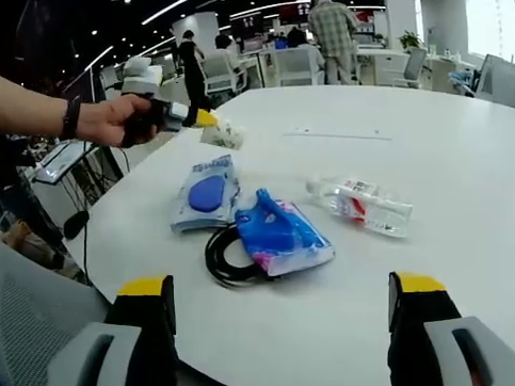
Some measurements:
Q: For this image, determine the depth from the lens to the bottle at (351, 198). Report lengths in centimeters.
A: 30.2 centimetres
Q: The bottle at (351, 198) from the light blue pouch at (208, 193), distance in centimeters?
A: 26.2 centimetres
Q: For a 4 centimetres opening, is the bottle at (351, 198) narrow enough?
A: no
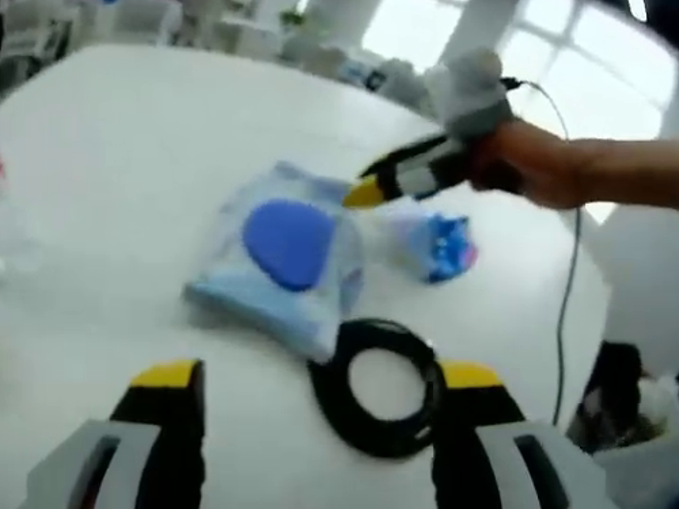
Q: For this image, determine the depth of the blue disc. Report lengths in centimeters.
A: 23.6 centimetres
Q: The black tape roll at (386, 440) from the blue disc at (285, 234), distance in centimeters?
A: 17.2 centimetres
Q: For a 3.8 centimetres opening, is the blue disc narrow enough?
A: no
